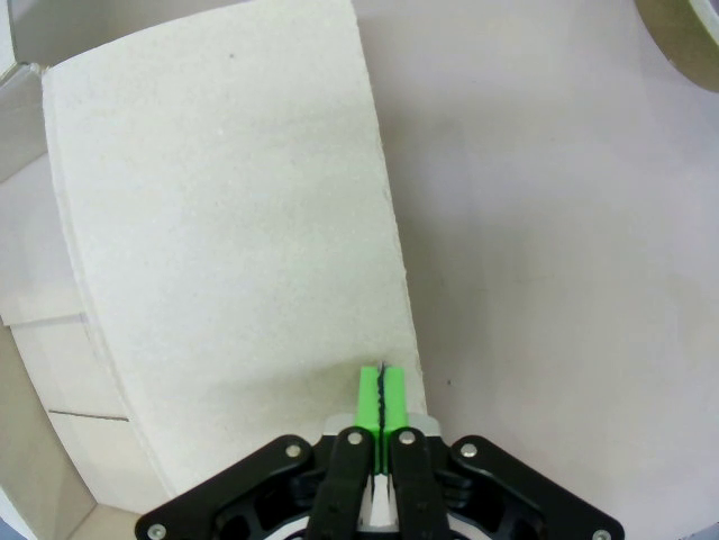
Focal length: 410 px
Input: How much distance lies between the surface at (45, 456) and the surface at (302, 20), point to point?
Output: about 425 millimeters
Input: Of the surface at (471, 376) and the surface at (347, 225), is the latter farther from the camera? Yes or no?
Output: no
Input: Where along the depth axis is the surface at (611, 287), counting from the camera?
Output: about 198 millimeters
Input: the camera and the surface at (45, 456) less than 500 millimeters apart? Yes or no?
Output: yes
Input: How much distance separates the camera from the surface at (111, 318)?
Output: about 137 millimeters
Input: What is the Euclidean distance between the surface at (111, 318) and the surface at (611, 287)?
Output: about 249 millimeters
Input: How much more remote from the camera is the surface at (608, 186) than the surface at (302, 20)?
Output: about 70 millimeters
